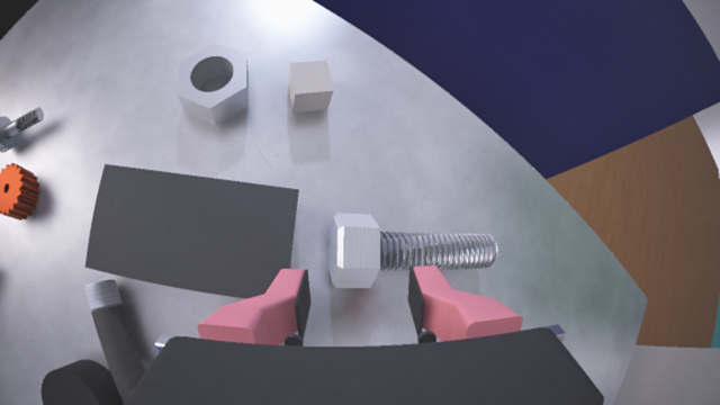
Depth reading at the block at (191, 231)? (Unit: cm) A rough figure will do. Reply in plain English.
The block at (191, 231) lies at roughly 12 centimeters from the camera.

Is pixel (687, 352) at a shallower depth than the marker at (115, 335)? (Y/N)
N

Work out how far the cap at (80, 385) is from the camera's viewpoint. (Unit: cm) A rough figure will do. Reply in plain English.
The cap at (80, 385) sits 9 centimeters from the camera.

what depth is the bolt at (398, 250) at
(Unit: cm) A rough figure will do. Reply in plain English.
The distance between the camera and the bolt at (398, 250) comes out to 15 centimeters.

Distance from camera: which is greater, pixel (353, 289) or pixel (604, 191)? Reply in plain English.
For pixel (353, 289) versus pixel (604, 191), the deeper object is pixel (604, 191).

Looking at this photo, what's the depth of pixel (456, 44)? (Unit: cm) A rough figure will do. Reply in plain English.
Pixel (456, 44) appears at a camera distance of 48 centimeters.

